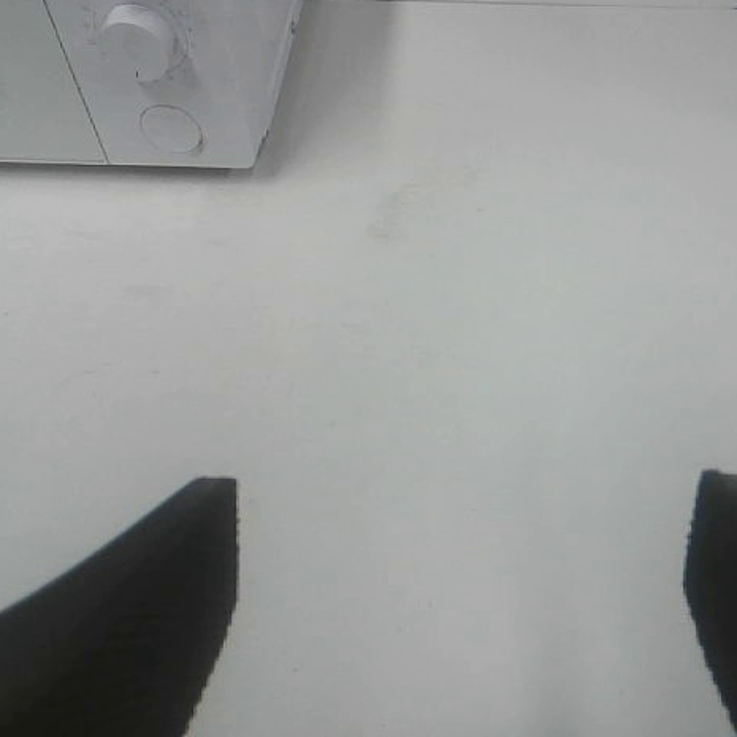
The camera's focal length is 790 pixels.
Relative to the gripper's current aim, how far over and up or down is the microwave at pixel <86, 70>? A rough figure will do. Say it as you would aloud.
twenty-one centimetres left, five centimetres up
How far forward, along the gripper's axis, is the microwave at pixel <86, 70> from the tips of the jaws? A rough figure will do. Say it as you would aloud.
thirty-eight centimetres
